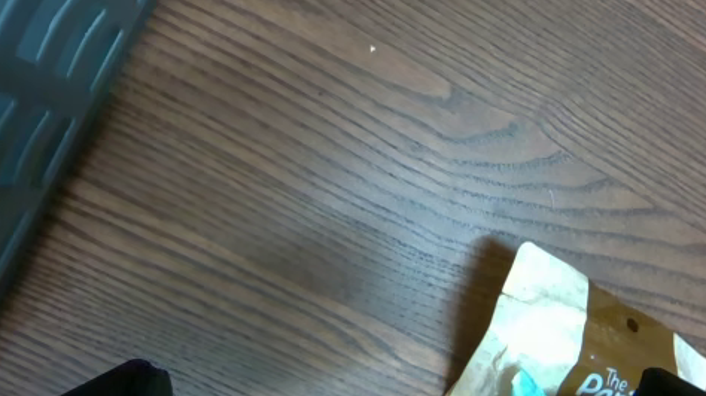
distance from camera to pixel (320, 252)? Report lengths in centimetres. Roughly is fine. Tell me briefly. Around 24 cm.
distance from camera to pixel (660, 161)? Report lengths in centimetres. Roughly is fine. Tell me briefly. Around 25 cm.
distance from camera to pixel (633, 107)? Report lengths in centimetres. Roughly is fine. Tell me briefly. Around 25 cm.
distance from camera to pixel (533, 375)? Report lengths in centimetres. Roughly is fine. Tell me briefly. Around 20 cm.
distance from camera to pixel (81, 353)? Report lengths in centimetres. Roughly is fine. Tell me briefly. Around 23 cm.
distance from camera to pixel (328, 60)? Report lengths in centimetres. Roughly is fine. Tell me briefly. Around 24 cm.
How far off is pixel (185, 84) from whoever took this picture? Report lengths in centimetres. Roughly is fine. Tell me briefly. 23 cm.
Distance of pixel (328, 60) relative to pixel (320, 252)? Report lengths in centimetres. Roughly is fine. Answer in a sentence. I get 9 cm.
